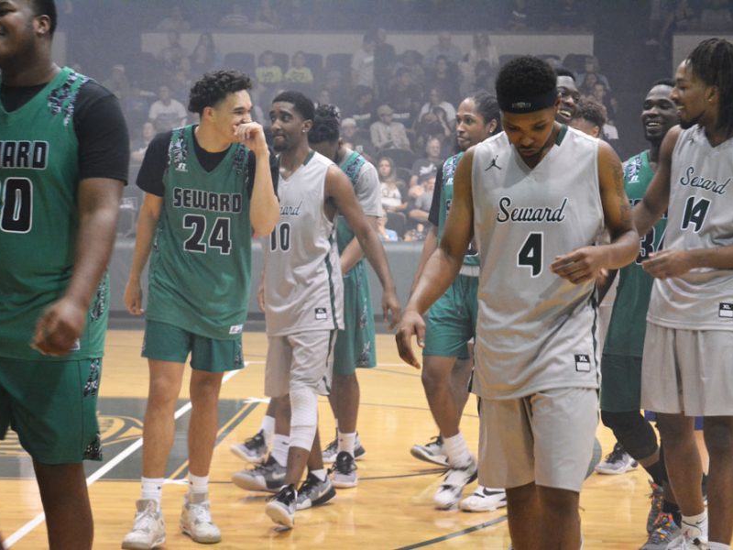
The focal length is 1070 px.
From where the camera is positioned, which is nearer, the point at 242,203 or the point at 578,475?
the point at 578,475

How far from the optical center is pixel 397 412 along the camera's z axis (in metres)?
8.38

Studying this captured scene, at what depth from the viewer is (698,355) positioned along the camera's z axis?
14.2 ft

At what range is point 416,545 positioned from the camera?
16.5 ft

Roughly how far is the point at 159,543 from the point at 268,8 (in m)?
15.0

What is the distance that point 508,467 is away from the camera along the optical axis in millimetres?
3595

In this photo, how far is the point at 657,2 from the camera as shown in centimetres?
1787

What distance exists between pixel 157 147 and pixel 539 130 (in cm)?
227

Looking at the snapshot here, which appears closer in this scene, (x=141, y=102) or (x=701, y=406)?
(x=701, y=406)

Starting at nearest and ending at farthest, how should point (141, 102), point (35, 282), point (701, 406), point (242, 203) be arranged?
1. point (35, 282)
2. point (701, 406)
3. point (242, 203)
4. point (141, 102)

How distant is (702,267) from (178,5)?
52.1ft

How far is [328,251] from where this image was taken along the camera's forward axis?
580 cm

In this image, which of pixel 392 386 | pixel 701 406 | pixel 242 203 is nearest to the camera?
pixel 701 406

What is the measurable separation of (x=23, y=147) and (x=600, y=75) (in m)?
14.9

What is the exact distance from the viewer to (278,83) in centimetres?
1769

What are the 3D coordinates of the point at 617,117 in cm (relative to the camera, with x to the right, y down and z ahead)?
(400, -251, 1715)

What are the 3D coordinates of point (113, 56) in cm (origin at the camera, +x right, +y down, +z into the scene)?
(-427, -369, 1805)

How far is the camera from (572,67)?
17.3 meters

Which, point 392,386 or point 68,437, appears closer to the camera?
point 68,437

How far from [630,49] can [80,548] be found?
16.2 m

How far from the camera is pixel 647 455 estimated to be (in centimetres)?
523

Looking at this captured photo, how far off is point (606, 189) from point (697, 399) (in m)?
1.18

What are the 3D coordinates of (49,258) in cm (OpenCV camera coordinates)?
(-94, -5, 315)
